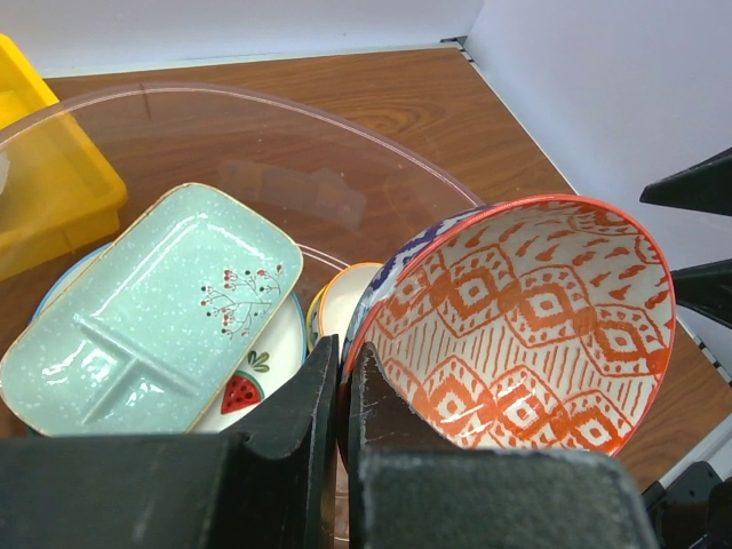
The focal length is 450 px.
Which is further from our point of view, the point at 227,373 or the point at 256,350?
the point at 256,350

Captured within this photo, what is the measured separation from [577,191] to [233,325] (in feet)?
2.074

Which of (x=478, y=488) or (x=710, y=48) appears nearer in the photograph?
(x=478, y=488)

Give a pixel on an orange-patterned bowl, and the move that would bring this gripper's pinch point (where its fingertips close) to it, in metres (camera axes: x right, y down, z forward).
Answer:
(519, 326), offset (0.068, -0.005, 0.034)

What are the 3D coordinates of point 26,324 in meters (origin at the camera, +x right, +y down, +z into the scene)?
(-0.300, 0.040, 0.381)

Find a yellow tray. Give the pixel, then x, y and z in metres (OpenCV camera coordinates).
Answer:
(46, 184), at (-0.242, -0.069, 0.327)

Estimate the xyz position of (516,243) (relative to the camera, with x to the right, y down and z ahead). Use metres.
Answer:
(0.051, -0.013, 0.159)

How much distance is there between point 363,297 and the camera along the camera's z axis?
12.6 cm

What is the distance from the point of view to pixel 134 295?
0.350 meters

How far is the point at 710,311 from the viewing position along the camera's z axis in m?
0.266

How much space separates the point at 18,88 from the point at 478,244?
0.542 m

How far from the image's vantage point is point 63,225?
368 mm

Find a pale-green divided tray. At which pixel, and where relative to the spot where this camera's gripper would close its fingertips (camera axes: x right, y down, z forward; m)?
(149, 309), offset (-0.169, 0.000, 0.202)

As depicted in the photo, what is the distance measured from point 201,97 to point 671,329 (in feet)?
1.158

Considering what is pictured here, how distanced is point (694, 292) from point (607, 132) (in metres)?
0.511

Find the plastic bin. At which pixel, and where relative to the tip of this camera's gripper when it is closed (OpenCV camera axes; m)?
(230,94), offset (-0.107, -0.172, 0.208)

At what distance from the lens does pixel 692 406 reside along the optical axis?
545 mm

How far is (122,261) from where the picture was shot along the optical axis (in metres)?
0.347

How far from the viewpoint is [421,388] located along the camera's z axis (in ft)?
0.587

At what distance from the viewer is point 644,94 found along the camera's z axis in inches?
24.57

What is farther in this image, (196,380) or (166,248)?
(166,248)
